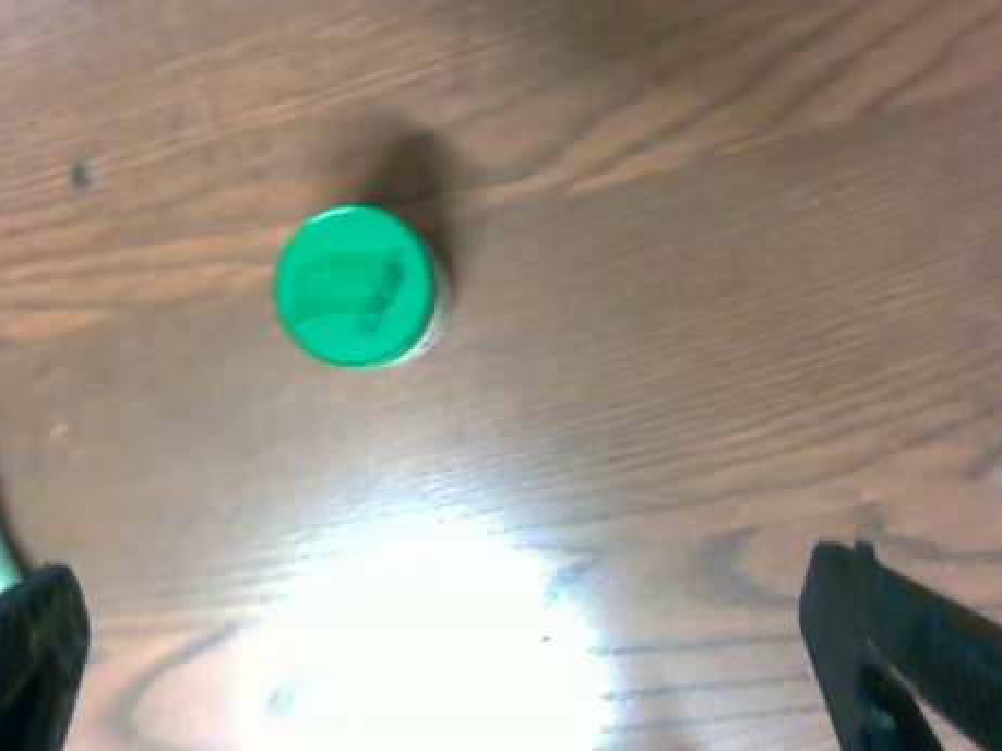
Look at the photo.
Edge to edge, the green lid @ column 354, row 278 spans seven centimetres.
The green lid @ column 354, row 278 lies at roughly twenty-nine centimetres from the camera.
